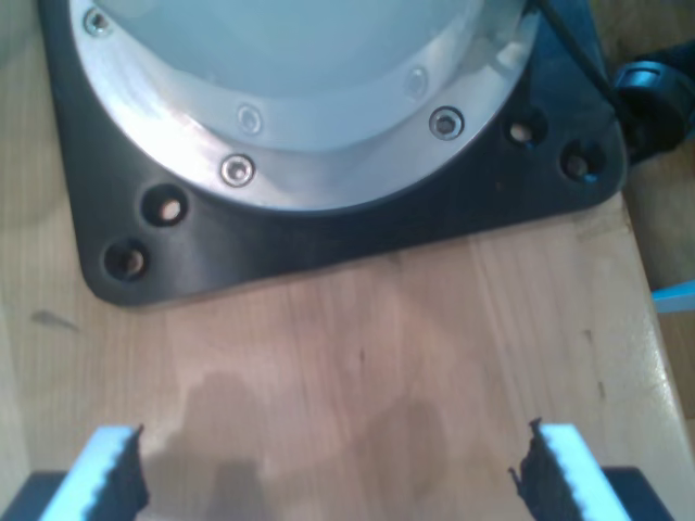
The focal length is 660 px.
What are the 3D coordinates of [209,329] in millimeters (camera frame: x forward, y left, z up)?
(180, 38, -17)

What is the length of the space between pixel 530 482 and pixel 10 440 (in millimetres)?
135

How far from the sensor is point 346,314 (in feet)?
0.588

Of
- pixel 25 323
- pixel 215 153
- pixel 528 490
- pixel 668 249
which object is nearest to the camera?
pixel 528 490

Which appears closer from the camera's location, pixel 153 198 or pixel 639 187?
pixel 153 198

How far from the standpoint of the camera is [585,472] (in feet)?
0.358

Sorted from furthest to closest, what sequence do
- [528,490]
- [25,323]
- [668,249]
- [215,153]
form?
[668,249], [25,323], [215,153], [528,490]

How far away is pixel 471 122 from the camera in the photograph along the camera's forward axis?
6.27 inches

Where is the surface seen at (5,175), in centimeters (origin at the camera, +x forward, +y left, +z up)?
(18.6, 9.5, 2.5)

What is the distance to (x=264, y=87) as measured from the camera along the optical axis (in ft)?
0.345

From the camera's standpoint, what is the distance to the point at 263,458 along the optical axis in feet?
0.579

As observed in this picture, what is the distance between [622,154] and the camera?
17.6 centimetres

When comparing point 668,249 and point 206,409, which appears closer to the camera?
point 206,409

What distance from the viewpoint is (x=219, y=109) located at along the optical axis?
12.1 centimetres

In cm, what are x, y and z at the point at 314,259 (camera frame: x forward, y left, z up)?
(17.7, 0.9, 0.1)

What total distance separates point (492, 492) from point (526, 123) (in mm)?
95

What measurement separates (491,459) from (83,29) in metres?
0.152

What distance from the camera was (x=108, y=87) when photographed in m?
0.165

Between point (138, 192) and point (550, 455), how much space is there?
123mm

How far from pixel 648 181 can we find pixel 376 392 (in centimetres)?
83.2

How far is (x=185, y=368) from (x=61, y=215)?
2.15 inches

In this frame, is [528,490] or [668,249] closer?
[528,490]

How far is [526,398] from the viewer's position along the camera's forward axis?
6.92 inches
